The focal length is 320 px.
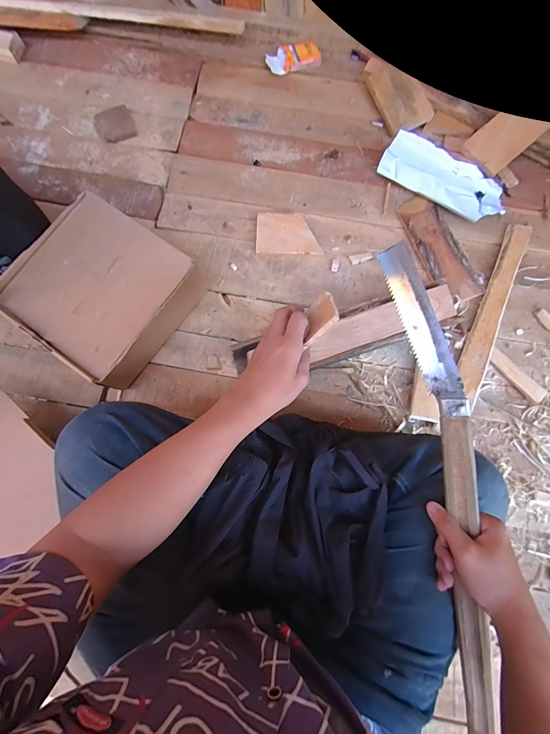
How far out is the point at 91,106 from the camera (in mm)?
725

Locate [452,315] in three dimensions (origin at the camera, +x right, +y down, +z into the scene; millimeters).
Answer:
(323, -94, 585)

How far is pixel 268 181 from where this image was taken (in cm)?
70.5

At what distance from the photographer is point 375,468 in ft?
1.293

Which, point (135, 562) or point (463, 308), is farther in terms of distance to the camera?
point (463, 308)

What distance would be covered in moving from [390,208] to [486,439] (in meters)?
0.505

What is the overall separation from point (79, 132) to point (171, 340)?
21.23 inches

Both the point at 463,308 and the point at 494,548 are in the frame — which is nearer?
the point at 494,548

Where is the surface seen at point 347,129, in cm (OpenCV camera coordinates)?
(16.8, -54.6, 73.9)

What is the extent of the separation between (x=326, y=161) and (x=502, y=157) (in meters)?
0.372

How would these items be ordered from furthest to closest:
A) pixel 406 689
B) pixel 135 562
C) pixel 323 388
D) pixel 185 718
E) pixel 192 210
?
pixel 192 210 > pixel 323 388 > pixel 406 689 > pixel 135 562 > pixel 185 718

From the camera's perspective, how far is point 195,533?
0.383 meters

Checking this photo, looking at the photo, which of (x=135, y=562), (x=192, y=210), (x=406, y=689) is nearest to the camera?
(x=135, y=562)

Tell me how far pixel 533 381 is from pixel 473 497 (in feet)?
1.241

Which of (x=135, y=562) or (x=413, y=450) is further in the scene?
(x=413, y=450)

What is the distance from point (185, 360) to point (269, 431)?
26.3 centimetres

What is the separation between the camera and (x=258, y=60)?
760 millimetres

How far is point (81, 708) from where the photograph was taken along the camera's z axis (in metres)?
0.203

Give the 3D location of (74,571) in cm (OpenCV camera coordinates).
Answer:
(-17.2, 17.6, 27.6)

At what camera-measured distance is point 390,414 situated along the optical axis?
593 millimetres

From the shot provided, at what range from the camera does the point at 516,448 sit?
586mm

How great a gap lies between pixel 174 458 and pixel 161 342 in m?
0.327

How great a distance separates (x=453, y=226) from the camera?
686 mm
